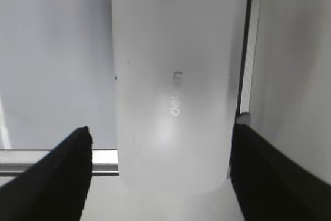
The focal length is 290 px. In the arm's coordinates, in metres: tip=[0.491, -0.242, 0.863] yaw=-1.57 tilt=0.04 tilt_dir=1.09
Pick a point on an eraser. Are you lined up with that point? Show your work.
Eraser: at (173, 72)
Where the gripper would land: (162, 103)
Offset right in the picture ≈ 0.007 m
Offset up in the picture ≈ 0.017 m
Picture right, in the arm's axes = (cos(yaw), sin(yaw)) = (cos(-1.57), sin(-1.57)) = (0.001, -1.000)
Picture up, in the arm's axes = (-sin(yaw), cos(yaw)) = (1.000, 0.001)
Move = offset right × picture right + offset up × picture up = 0.007 × (0.001, -1.000) + 0.017 × (1.000, 0.001) = (0.017, -0.007) m
Target = tip + move = (0.491, -0.242) + (0.017, -0.007) = (0.508, -0.249) m
Distance to move = √(0.017² + (-0.007)²) = 0.018 m
Lined up (within 0.02 m)? 0.018 < 0.02, so yes
